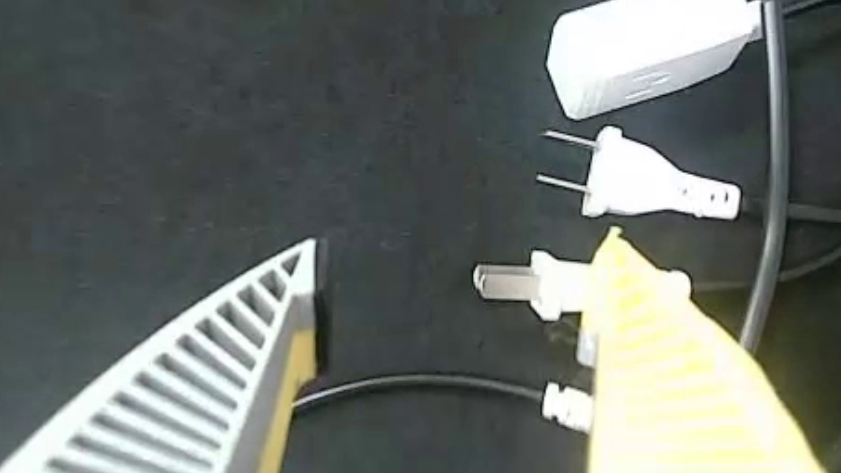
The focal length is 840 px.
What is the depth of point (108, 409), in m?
0.091
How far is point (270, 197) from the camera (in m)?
0.241
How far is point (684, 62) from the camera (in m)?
0.219
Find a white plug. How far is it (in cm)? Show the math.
Position in the image: (633, 49)
Endpoints: (551, 73), (760, 9)
Size in pixels = √((760 − 551)² + (73 − 9)²) = 219 px
True size ≈ 5.6 cm
Depth = focal length × true size / size in pixels = 840 × 5.6 / 219 = 21.5 cm
